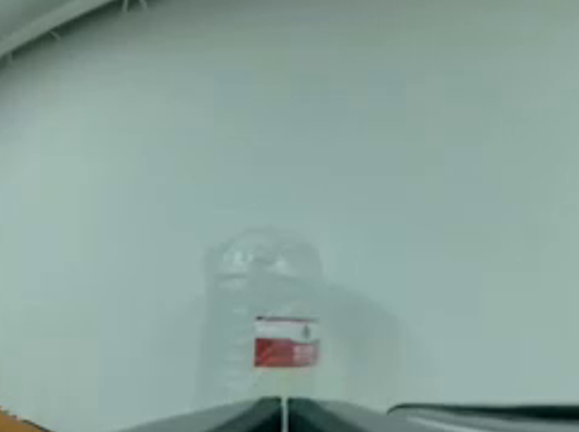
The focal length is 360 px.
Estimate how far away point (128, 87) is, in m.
1.532
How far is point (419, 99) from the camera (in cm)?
107.3
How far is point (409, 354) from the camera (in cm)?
85.4
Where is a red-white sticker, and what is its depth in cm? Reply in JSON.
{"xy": [282, 339], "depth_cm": 70.3}
